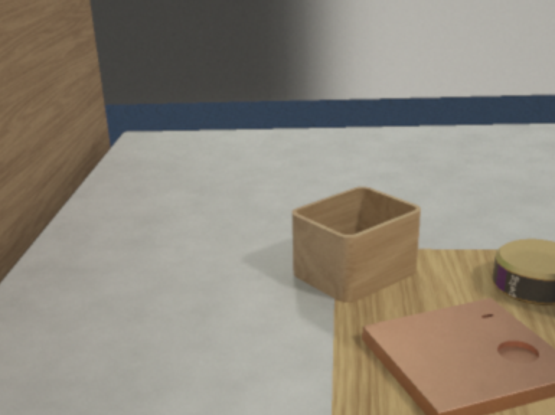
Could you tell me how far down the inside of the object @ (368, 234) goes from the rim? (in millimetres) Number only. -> 68
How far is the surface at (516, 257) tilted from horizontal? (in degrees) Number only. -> 1
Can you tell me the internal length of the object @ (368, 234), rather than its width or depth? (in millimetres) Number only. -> 102
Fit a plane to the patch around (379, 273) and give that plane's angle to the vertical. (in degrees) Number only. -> 0
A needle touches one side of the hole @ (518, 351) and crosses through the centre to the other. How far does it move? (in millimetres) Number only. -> 33
